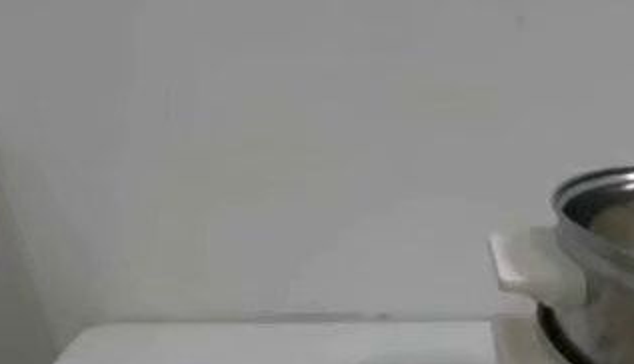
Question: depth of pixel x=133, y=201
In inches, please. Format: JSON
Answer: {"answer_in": 28.4}

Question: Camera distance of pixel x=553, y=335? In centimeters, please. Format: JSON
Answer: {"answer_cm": 35.2}

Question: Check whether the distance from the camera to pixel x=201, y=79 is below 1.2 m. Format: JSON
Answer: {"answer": true}

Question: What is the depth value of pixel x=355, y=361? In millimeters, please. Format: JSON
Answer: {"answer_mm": 636}

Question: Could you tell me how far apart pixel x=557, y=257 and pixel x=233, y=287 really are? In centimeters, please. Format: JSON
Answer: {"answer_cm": 45.8}

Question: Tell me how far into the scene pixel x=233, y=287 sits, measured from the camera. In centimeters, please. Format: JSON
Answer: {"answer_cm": 73.6}

